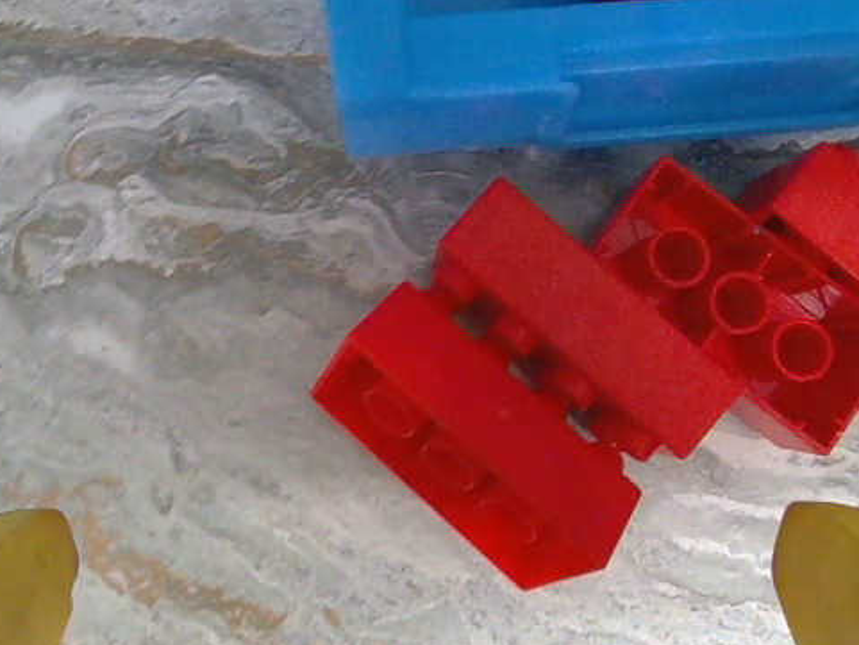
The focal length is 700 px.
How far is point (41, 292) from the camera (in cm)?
16.7
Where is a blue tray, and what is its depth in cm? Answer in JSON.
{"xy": [634, 79], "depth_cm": 12.3}
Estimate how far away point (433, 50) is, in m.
0.117
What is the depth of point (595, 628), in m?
0.159
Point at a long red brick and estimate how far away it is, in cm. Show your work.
Pixel: (465, 463)
Opposite edges: (357, 327), (609, 557)
Size in pixels = √((609 − 357)² + (557 − 327)²) = 341 px
Real size ≈ 6.3 cm
Distance from the camera = focal length × real size ÷ size in pixels = 700 × 6.3 ÷ 341 = 12.9 cm
